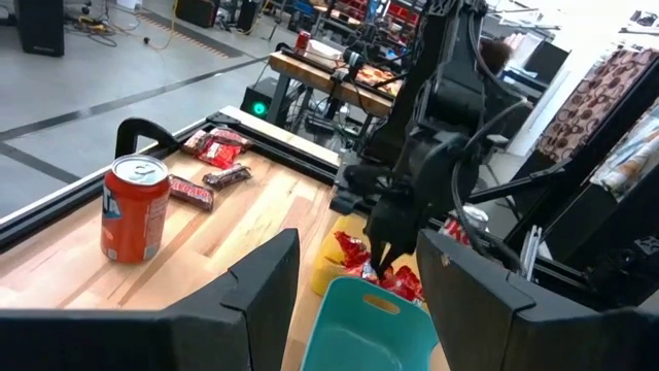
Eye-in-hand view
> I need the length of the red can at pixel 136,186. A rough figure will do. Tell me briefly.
It's about 13 cm long.
